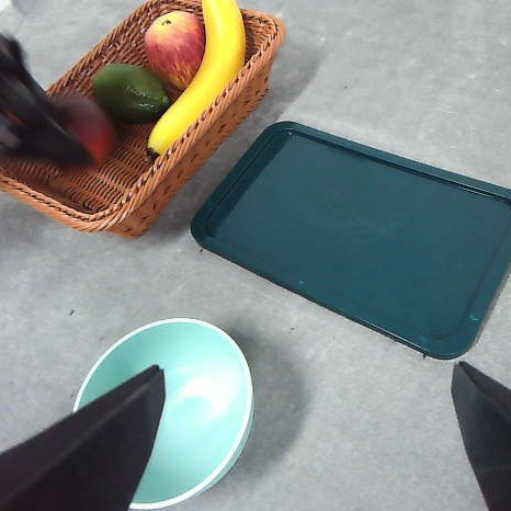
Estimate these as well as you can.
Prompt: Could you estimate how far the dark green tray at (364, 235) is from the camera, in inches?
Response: It's 16.6 inches away.

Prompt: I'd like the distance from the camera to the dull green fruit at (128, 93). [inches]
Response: 19.5 inches from the camera.

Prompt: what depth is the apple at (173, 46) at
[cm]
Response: 49.9 centimetres from the camera.

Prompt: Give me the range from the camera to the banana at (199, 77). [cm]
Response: I'd say 48.4 centimetres.

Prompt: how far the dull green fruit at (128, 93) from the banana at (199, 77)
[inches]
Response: Roughly 2.9 inches in a straight line.

